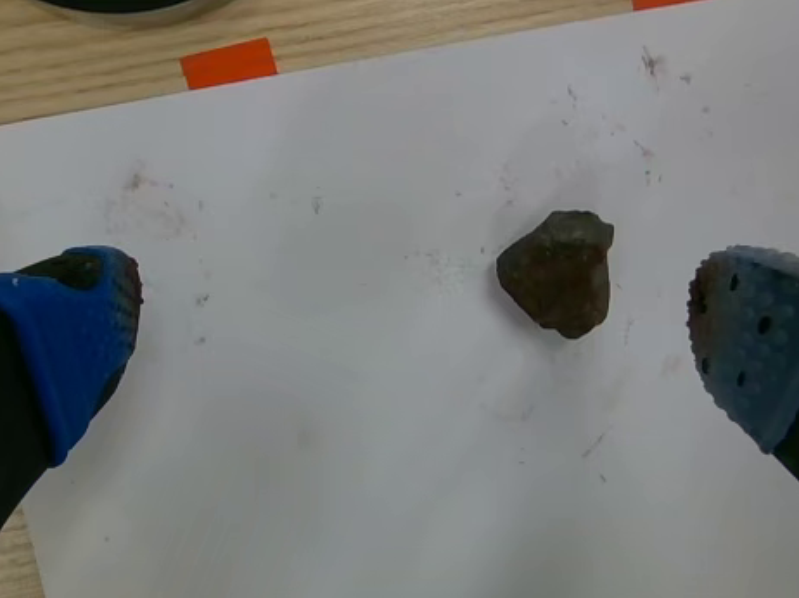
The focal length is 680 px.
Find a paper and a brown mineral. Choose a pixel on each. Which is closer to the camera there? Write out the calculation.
Paper: at (370, 548), depth ≈ 16.6 cm
Brown mineral: at (559, 272), depth ≈ 14.3 cm
Depths: 14.3 < 16.6
Closer to the camera: brown mineral
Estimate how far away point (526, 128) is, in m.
0.156
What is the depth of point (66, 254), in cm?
10.0
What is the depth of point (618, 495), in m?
0.168
